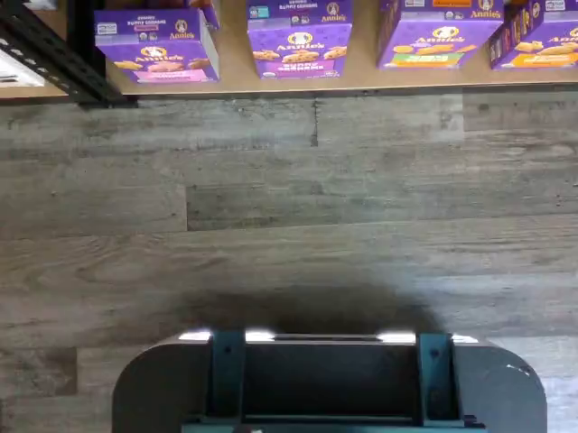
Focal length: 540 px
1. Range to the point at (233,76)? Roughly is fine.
36in, roughly.
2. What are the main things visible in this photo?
Purple snack boxes on a shelf, a black metal shelf post, a wood-look floor and part of a dark gripper are in view.
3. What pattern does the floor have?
The floor has a greyish-brown wood-grain pattern laid out in planks.
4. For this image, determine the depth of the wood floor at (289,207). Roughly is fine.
About 38in from the camera.
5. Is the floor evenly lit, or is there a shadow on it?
There is a soft dark shadow on the floor just above the gripper.
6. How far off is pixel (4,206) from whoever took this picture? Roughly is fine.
About 39in.
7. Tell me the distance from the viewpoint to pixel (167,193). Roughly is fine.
I'd say 39in.
